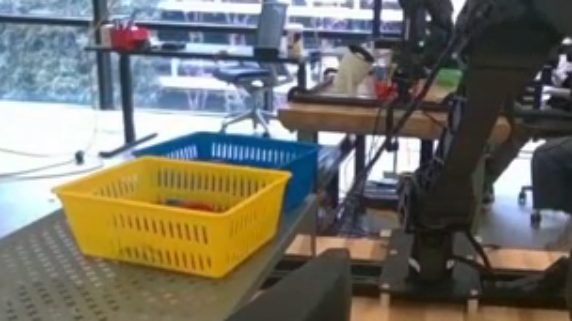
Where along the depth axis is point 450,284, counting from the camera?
Roughly 732 millimetres.
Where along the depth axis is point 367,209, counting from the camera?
Roughly 2948 millimetres.
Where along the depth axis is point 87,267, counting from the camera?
Roughly 498 millimetres.
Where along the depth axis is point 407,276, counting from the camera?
Roughly 753 millimetres.
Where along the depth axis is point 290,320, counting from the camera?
Roughly 76 millimetres.
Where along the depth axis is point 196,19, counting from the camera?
Roughly 4588 millimetres.
